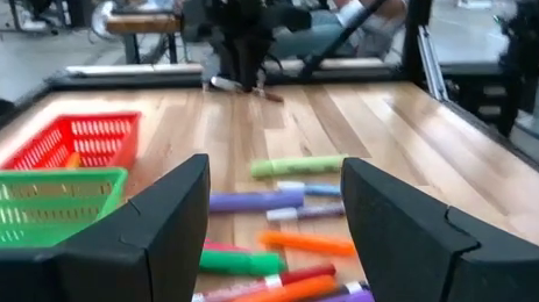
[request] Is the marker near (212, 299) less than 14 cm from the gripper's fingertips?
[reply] no
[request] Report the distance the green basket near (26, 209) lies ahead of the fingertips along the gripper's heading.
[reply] 0.209 m in the pointing direction.
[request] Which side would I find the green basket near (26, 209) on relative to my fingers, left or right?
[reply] I'd say left.
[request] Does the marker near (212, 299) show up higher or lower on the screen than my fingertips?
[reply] The marker near (212, 299) is lower in the photo.
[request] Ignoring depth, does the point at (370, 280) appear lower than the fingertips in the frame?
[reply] Yes.
